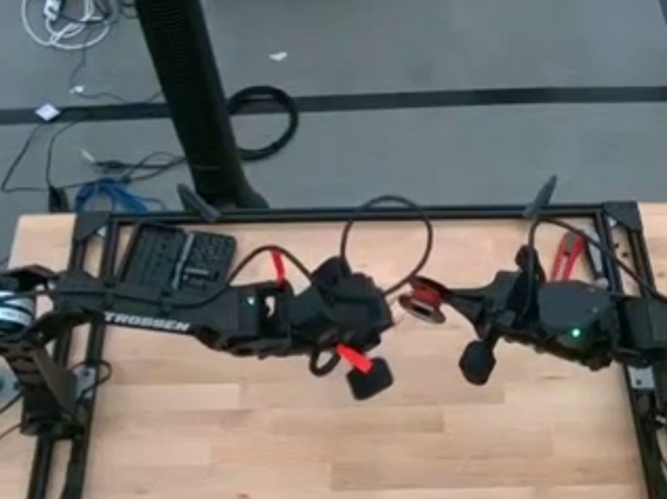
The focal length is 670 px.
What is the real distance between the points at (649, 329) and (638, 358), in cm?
3.6
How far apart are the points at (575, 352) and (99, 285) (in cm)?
53.5
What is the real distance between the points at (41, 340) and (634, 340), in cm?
64.1
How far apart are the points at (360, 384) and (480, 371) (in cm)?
15.4
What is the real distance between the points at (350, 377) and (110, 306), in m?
0.320
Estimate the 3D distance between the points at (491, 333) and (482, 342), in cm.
3.0
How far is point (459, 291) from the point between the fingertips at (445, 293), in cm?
2.4
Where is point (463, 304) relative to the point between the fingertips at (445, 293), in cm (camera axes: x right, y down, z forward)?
2.0, 1.4, -3.1
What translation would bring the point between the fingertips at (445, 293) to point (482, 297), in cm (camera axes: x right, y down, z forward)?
4.4, 0.6, -3.5
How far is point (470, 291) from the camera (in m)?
0.871
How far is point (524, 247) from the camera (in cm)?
85.3
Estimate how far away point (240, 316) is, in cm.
75.0
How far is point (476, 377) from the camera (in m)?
0.823
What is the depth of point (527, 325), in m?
0.800
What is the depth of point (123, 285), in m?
0.705
